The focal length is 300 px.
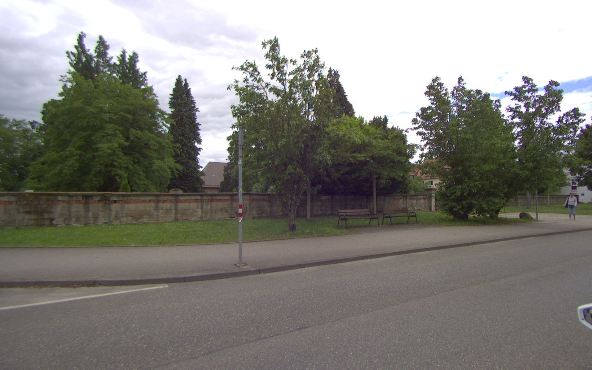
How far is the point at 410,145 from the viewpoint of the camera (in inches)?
709

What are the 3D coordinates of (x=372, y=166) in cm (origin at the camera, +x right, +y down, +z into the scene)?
(442, -122, 1807)

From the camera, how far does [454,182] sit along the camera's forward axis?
52.0ft

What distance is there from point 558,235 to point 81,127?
119ft

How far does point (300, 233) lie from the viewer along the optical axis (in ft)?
35.1

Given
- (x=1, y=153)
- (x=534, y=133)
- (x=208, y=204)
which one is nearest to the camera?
(x=208, y=204)

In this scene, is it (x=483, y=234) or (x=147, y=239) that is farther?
(x=483, y=234)

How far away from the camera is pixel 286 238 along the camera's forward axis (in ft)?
31.8

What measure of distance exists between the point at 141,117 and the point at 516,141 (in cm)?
3681

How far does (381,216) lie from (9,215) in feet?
54.3

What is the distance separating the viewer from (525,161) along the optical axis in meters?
16.5

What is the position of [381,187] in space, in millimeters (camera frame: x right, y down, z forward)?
(6106, -17, 22234)

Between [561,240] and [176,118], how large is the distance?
160ft

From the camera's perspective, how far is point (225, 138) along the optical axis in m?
44.1

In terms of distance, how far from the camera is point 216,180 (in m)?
76.3

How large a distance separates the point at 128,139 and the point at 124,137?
590mm

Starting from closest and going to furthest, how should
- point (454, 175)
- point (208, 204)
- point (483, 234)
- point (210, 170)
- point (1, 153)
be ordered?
point (483, 234), point (208, 204), point (454, 175), point (1, 153), point (210, 170)

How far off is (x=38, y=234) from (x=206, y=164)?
70.3 meters

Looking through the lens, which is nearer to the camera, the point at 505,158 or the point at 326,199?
the point at 505,158

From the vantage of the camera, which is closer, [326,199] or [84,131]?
[326,199]

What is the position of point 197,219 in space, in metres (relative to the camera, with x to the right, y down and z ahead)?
(-4.75, 1.48, 14.38)

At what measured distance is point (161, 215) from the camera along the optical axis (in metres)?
13.8

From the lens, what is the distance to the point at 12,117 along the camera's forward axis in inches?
1869
